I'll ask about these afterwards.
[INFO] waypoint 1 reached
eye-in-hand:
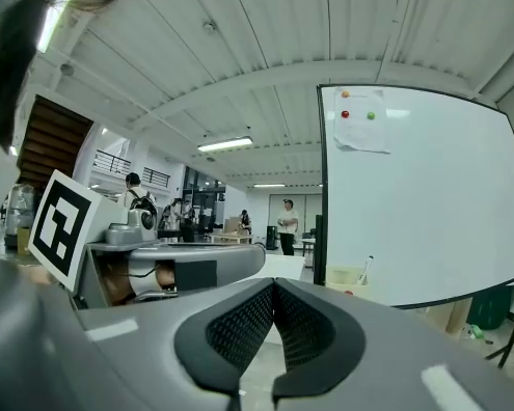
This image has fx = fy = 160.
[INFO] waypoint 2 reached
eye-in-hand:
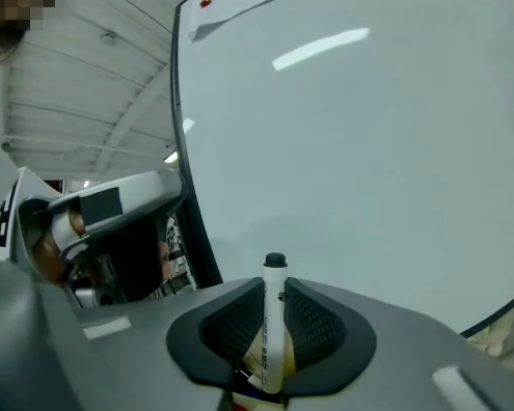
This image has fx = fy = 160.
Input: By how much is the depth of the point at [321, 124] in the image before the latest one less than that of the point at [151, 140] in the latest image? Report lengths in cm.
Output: 192.0 cm
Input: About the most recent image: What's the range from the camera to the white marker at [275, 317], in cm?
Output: 9.7 cm
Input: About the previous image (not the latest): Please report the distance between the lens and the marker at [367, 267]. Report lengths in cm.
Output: 36.6 cm
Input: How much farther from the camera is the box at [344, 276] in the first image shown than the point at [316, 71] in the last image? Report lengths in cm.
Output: 25.9 cm
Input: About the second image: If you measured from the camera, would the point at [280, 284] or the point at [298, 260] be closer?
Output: The point at [280, 284]
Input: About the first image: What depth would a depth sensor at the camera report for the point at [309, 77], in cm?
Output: 130.7 cm
